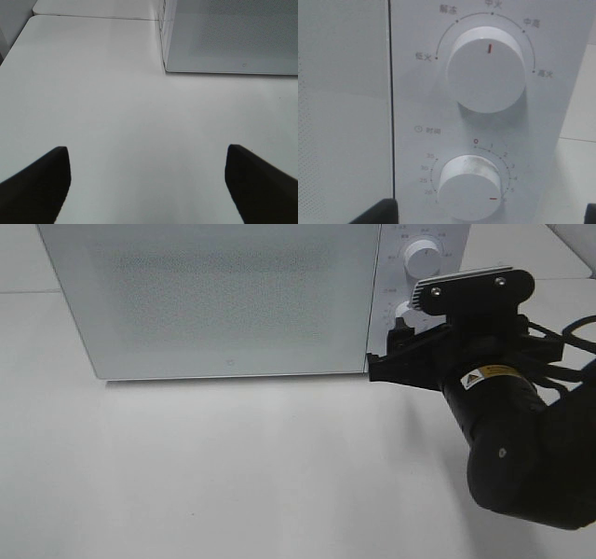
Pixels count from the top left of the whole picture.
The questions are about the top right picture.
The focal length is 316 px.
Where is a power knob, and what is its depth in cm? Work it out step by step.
Pixel: (487, 69)
Opposite edges: (485, 26), (485, 112)
Span in pixels = 112 - 26 = 86 px
Actual span ≈ 3.9 cm
Distance from the camera = focal length × actual span / span in pixels = 316 × 3.9 / 86 = 14.3 cm
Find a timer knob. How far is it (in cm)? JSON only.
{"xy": [470, 187], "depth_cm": 17.4}
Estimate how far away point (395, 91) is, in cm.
16.2
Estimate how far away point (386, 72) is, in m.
0.157
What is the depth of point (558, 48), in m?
0.152
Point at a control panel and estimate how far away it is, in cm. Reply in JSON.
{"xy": [481, 133], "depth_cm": 17.5}
